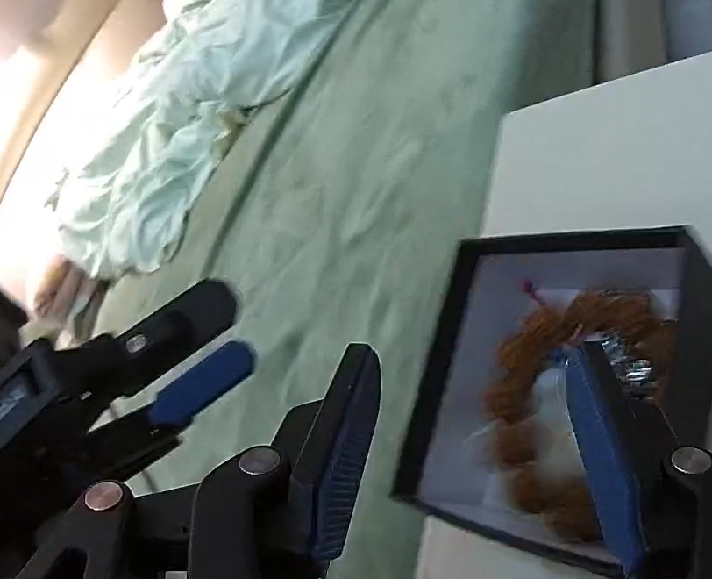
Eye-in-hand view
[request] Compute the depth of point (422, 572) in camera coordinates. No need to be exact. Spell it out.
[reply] twenty-five centimetres
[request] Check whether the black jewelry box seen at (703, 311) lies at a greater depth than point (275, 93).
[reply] nope
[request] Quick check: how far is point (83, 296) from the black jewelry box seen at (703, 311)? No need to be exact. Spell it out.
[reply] one hundred thirty-eight centimetres
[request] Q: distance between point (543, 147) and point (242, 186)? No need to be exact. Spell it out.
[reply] forty-four centimetres
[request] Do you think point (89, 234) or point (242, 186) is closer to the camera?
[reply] point (242, 186)
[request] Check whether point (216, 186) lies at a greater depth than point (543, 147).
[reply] yep
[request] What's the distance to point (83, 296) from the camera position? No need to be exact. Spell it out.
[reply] one hundred twenty-six centimetres
